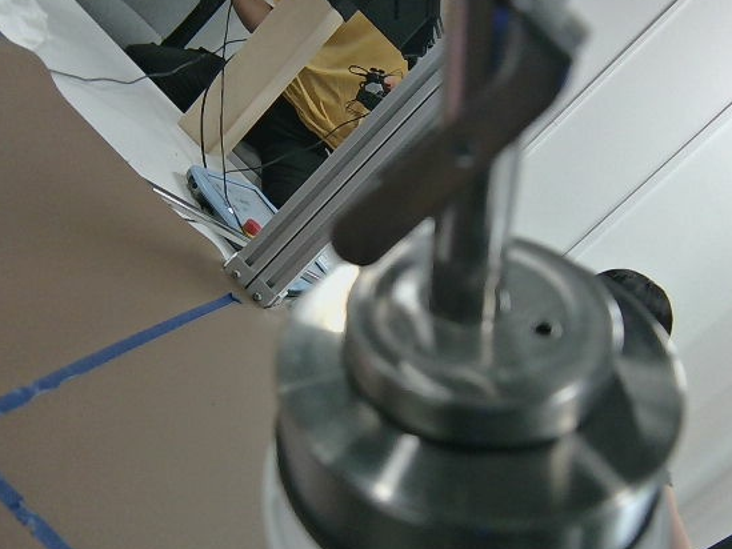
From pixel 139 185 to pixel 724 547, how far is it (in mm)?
811

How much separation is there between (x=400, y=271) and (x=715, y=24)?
2.615 metres

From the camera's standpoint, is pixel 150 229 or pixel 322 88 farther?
pixel 322 88

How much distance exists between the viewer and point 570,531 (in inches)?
4.38

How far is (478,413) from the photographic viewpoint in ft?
0.376

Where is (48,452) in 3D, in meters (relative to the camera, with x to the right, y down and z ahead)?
(-0.171, 0.096, 0.335)

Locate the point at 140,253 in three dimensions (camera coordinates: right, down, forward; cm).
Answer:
(-20.5, -1.9, 56.8)

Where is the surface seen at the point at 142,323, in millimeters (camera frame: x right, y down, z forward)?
(-176, 38, 489)

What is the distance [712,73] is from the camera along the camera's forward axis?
2257mm

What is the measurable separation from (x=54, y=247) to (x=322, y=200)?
25.2 cm

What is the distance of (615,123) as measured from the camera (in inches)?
92.30

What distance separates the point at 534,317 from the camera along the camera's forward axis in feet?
0.423

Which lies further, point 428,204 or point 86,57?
point 86,57

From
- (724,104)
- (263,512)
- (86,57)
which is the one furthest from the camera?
(724,104)

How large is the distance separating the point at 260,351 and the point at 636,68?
86.95 inches

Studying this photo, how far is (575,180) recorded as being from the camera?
2.403 m

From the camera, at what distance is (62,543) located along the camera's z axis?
302mm

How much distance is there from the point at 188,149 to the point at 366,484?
3.960ft

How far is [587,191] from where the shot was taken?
2.401 metres

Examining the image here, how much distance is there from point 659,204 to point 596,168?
276 millimetres

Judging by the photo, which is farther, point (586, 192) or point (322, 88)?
point (586, 192)

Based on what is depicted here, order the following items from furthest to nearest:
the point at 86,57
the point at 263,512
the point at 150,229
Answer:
the point at 86,57 > the point at 150,229 > the point at 263,512

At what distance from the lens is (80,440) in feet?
1.172
